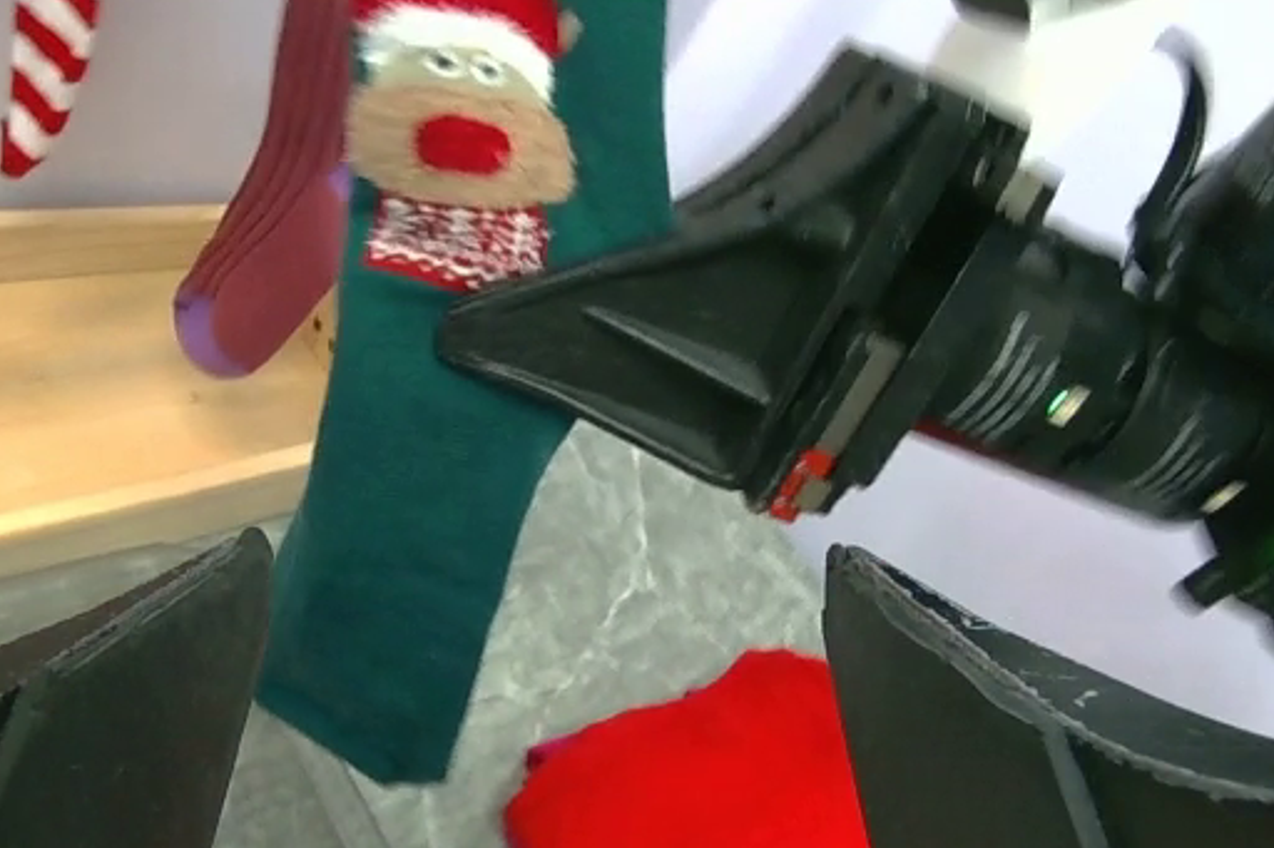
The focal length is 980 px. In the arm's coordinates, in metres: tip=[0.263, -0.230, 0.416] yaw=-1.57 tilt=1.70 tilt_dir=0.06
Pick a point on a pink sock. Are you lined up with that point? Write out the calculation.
Pink sock: pixel (265, 272)
Spot straight below the gripper: below the picture
Gap right in the picture ≈ -0.070 m
Gap up in the picture ≈ 0.359 m
Picture right, in the arm's axes = (cos(yaw), sin(yaw)) = (cos(-1.57), sin(-1.57)) = (0.001, -1.000)
Picture up, in the arm's axes = (-sin(yaw), cos(yaw)) = (1.000, 0.001)
Move = gap right × picture right + gap up × picture up = -0.070 × (0.001, -1.000) + 0.359 × (1.000, 0.001) = (0.359, 0.070) m
New position = tip + move = (0.263, -0.230) + (0.359, 0.070) = (0.622, -0.160) m
Distance to move = √(0.359² + 0.070²) = 0.366 m
Lined up (within 0.02 m)? 0.366 ≥ 0.02, so no
